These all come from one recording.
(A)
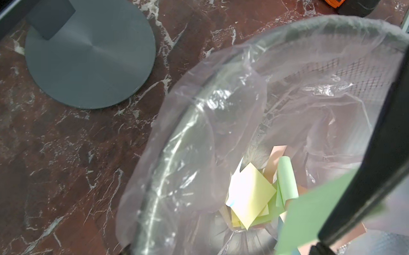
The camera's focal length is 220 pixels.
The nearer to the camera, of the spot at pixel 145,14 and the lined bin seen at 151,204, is the lined bin seen at 151,204.
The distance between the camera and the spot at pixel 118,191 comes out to 0.352 meters.
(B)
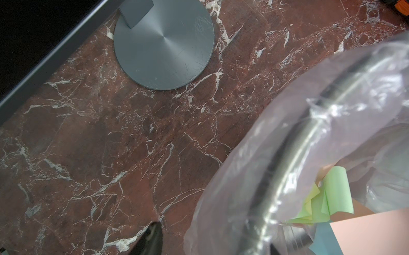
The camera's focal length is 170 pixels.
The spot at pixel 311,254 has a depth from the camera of 0.231 meters.
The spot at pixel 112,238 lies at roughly 0.312 meters from the camera.
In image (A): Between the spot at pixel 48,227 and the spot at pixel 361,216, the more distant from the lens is the spot at pixel 48,227.
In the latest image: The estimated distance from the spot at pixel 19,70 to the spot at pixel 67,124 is 0.225 meters.
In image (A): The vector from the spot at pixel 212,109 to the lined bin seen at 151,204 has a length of 0.047 meters.
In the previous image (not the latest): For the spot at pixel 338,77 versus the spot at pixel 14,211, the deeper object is the spot at pixel 14,211.
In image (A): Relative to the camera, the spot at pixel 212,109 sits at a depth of 0.105 meters.
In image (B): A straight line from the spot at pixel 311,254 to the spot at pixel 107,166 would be 0.353 meters long.
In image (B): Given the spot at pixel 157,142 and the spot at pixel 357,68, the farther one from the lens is the spot at pixel 157,142.
